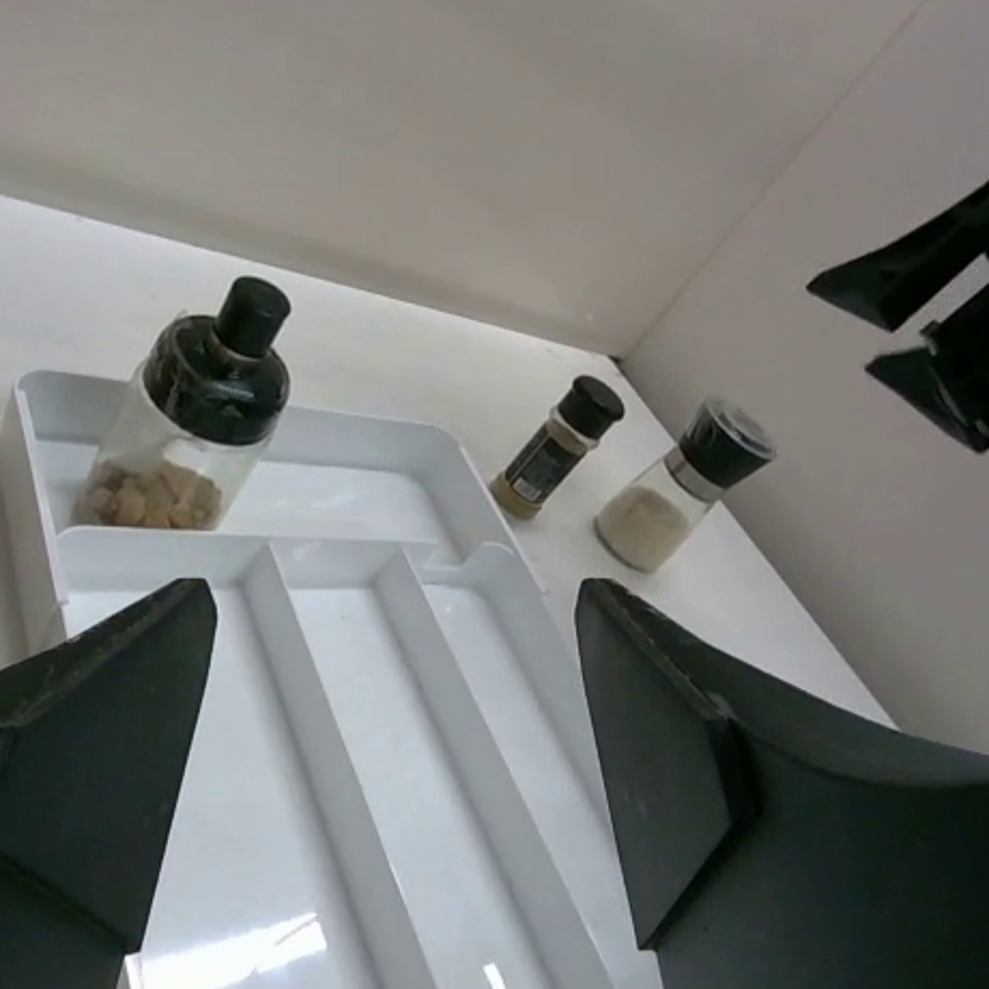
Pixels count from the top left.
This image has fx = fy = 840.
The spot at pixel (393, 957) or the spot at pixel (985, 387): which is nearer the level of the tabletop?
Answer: the spot at pixel (393, 957)
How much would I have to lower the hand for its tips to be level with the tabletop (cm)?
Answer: approximately 20.6 cm
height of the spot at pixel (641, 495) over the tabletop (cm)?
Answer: approximately 4.8 cm
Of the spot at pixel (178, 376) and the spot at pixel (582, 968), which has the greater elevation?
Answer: the spot at pixel (178, 376)
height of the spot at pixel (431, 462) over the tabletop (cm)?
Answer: approximately 2.1 cm
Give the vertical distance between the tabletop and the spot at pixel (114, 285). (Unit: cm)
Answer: approximately 0.0 cm
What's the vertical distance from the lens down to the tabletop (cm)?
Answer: approximately 30.2 cm
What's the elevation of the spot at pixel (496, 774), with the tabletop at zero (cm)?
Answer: approximately 2.5 cm
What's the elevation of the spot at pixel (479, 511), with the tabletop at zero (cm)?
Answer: approximately 3.4 cm
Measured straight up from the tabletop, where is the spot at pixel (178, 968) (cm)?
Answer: approximately 0.0 cm
